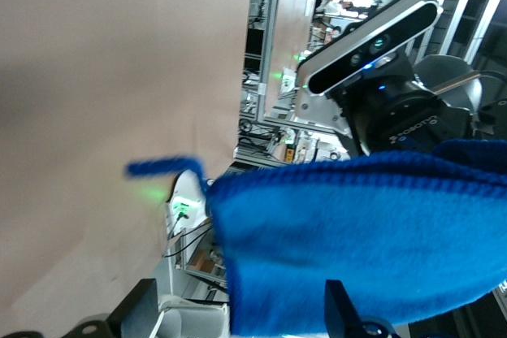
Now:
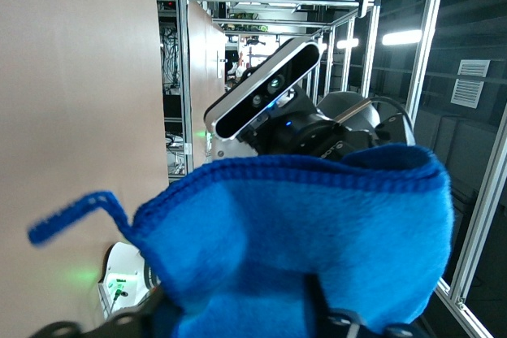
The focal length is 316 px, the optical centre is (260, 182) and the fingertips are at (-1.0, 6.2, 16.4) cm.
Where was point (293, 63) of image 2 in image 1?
[404, 24]
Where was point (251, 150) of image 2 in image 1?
[336, 109]
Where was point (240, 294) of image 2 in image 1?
[301, 265]
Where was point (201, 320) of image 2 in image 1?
[263, 277]
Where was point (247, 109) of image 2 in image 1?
[343, 67]
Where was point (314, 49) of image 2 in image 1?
[432, 9]
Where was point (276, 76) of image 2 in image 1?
[382, 36]
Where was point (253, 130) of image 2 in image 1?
[343, 88]
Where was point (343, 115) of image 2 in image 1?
[443, 86]
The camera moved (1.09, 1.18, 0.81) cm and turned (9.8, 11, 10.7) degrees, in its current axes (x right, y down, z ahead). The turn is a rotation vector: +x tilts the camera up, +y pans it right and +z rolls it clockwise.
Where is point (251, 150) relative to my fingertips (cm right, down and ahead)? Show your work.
Match in image 1: (336, 109)
Lens distortion: small, but the point shifts too little to triangulate reliably
Depth by eye ≈ 30.3 cm
Right of the camera = (x − centre x) × depth / focal length = (251 − 260) × 30.3 / 316 = -0.9 cm
Down from the camera = (y − centre y) × depth / focal length = (150 − 182) × 30.3 / 316 = -3.1 cm
From the fingertips = (right, down, depth) − fingertips = (-0.9, -3.1, 30.3) − (-1.0, 6.2, 16.4) = (0.1, -9.3, 13.9) cm
Is that point where the fingertips would close? no
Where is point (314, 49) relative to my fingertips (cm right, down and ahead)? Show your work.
Match in image 1: (432, 9)
Lens distortion: small, but the point shifts too little to triangulate reliably
Depth by eye ≈ 25.5 cm
Right of the camera = (x − centre x) × depth / focal length = (314 − 260) × 25.5 / 316 = 4.4 cm
Down from the camera = (y − centre y) × depth / focal length = (49 − 182) × 25.5 / 316 = -10.7 cm
From the fingertips = (right, down, depth) − fingertips = (4.4, -10.7, 25.5) − (-1.0, 6.2, 16.4) = (5.4, -16.9, 9.1) cm
Is that point where the fingertips would close? no
